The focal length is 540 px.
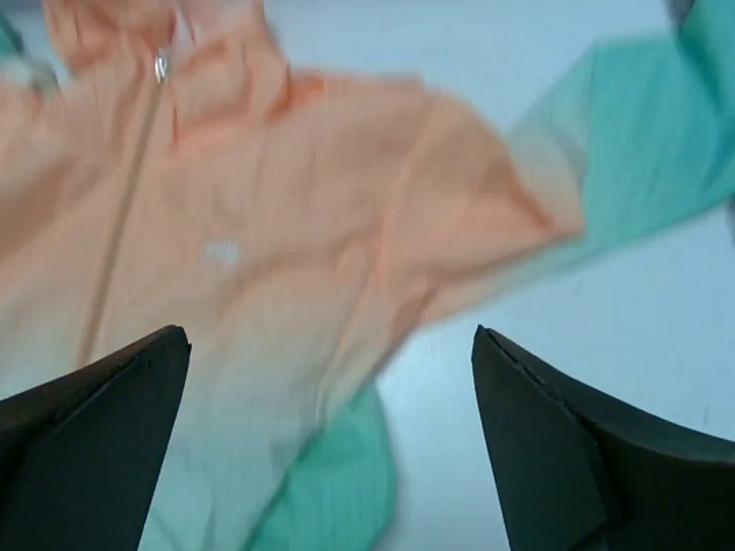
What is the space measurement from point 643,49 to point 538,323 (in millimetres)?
252

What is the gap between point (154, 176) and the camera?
1.502 ft

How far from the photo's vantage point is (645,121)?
42.6 cm

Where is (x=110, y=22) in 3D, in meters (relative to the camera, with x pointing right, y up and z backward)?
(-0.233, 0.230, -0.475)

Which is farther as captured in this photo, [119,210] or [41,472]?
[119,210]

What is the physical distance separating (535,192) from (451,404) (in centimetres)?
17.6

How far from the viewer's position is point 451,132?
42.5 centimetres

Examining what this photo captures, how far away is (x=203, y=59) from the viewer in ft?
1.562

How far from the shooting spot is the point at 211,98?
18.26 inches

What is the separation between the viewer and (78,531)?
89 mm

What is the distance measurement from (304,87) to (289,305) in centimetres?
18.4

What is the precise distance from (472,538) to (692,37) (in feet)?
1.413

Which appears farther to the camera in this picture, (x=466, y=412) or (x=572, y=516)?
(x=466, y=412)

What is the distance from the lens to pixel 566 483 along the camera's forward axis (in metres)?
0.087

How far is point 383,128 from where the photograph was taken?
1.368 ft

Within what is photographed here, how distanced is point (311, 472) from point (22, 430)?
0.294 m

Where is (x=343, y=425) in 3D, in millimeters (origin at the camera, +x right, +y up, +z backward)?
(-16, -101, -357)

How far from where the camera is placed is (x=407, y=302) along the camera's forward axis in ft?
1.293

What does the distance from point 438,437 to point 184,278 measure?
0.225 metres

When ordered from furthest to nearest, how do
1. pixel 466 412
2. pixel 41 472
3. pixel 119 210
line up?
1. pixel 119 210
2. pixel 466 412
3. pixel 41 472

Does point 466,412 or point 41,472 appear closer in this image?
point 41,472

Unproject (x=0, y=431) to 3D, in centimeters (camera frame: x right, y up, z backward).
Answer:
(-5.2, -2.2, -7.3)

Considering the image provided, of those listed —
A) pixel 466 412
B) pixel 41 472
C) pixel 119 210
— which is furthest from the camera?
pixel 119 210
